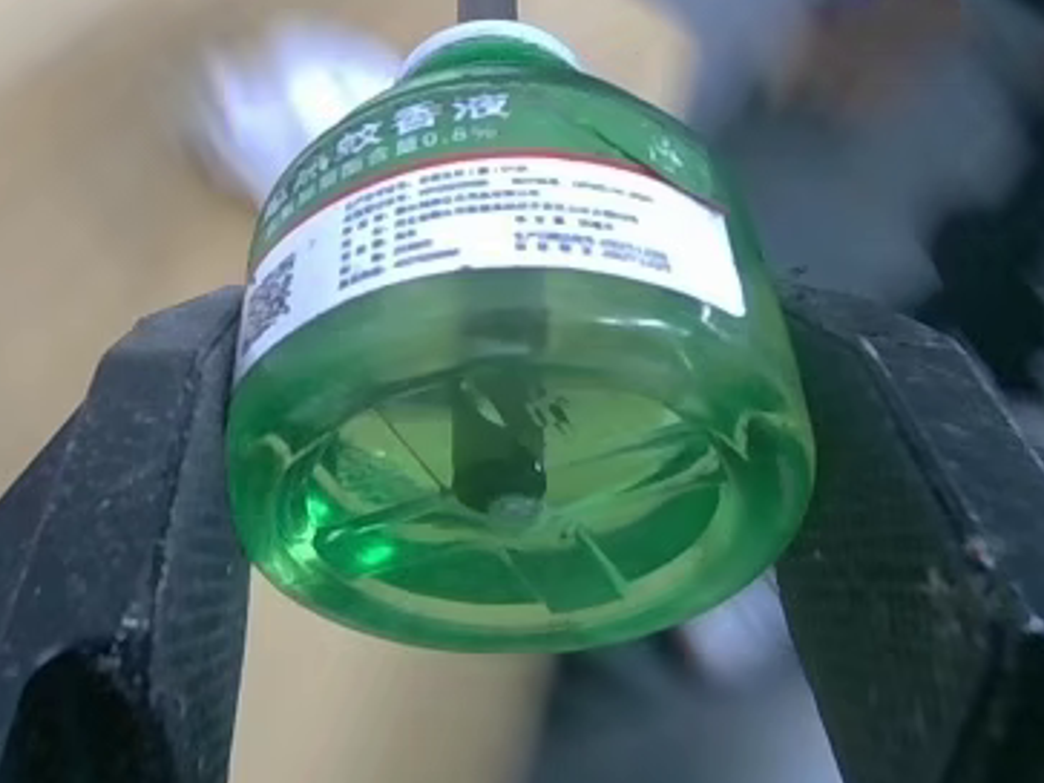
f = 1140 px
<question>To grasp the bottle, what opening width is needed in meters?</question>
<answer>About 0.05 m.</answer>
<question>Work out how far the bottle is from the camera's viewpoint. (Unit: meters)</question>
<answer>About 0.07 m.</answer>
